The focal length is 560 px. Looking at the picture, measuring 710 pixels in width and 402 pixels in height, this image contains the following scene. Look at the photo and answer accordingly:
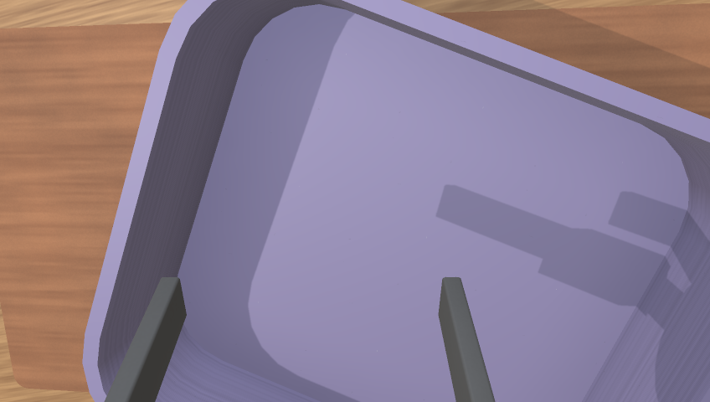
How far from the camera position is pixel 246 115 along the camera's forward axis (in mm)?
271

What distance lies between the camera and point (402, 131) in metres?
0.26

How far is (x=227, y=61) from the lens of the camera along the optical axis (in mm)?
245

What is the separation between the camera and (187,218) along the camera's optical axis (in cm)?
27.5

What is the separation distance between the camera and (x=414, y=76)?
0.841ft

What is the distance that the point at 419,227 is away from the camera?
0.895 ft

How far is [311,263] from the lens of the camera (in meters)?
0.28

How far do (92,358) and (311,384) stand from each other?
0.380ft

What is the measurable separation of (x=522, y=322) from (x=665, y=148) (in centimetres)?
10.4

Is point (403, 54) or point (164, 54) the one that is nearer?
point (164, 54)

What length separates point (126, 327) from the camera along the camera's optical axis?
0.817 feet

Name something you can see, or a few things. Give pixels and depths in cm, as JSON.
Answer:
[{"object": "bin", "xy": [395, 192], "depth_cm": 27.0}]

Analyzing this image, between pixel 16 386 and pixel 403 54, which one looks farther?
pixel 16 386

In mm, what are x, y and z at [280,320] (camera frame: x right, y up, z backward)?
(-39, -63, -295)

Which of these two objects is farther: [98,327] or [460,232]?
[460,232]

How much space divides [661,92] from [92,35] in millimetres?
269

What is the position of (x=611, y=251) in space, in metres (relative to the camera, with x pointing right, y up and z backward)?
(0.121, -0.024, -0.263)

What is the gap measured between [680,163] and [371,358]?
17.5 centimetres
